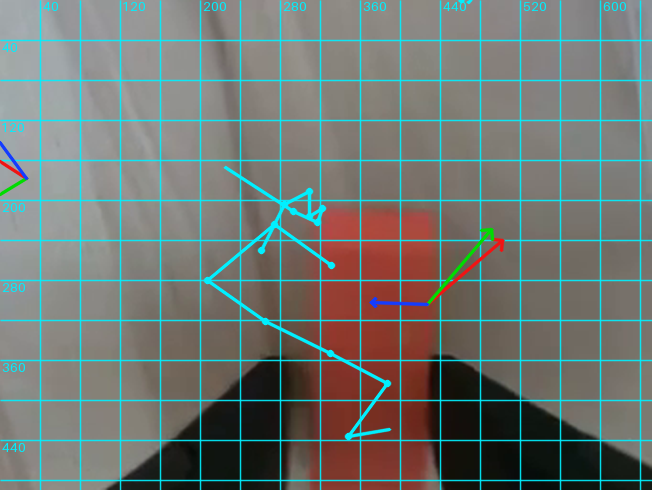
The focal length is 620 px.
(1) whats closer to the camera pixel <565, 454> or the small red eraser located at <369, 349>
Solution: Pixel <565, 454>
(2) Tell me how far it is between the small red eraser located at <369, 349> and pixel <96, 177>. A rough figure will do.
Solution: 5 cm
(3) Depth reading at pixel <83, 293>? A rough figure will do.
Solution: 10 cm
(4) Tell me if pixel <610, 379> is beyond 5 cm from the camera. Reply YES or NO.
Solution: YES
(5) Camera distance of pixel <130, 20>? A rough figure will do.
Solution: 9 cm
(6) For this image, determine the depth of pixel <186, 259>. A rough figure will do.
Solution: 10 cm
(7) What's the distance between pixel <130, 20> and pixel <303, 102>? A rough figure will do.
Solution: 3 cm
